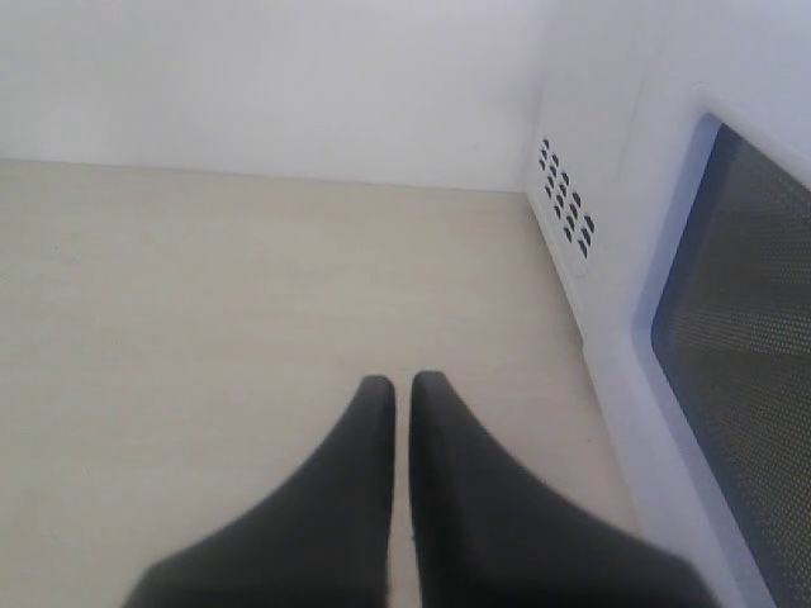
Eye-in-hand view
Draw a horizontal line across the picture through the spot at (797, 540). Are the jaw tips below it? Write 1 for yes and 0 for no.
0.

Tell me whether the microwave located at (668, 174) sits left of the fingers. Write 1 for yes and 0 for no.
0

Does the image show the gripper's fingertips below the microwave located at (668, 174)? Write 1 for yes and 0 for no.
1.

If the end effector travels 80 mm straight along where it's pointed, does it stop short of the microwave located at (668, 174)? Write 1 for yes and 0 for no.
1

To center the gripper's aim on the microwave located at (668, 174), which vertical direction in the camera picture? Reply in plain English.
To face the microwave located at (668, 174) head-on, the arm should shift in its camera frame up.

